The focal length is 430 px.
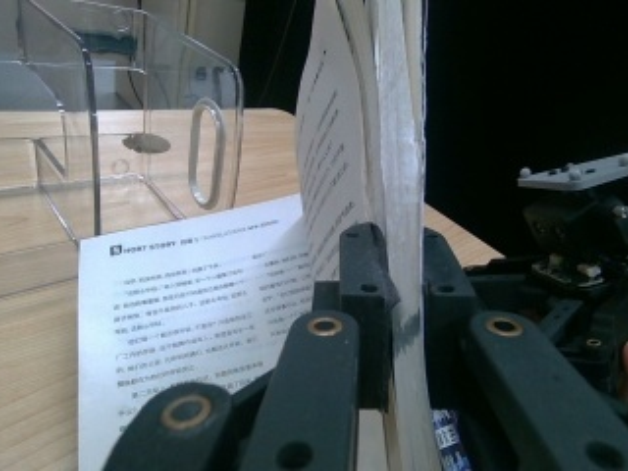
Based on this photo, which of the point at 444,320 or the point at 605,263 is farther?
the point at 605,263

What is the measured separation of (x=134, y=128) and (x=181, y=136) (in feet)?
0.23

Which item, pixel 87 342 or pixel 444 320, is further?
pixel 87 342

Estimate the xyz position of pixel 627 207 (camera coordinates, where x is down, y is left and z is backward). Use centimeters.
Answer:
(-1.4, -15.3, -19.7)

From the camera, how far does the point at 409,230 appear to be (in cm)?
8.4

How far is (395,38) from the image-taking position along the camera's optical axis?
0.09 meters

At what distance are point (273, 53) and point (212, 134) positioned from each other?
3.853 ft

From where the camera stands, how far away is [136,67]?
1.127ft

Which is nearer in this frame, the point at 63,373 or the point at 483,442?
the point at 483,442

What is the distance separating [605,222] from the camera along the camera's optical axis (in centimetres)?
19.9

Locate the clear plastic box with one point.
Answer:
(75, 148)

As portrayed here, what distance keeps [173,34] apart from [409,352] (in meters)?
0.30

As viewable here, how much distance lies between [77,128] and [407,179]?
23.5 centimetres

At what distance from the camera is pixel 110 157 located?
1.258ft

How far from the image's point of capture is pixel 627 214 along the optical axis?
0.20 m

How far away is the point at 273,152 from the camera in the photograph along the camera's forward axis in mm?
528

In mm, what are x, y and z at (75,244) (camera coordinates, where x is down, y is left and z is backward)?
(6, 168, -313)

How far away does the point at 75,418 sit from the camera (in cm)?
21.5
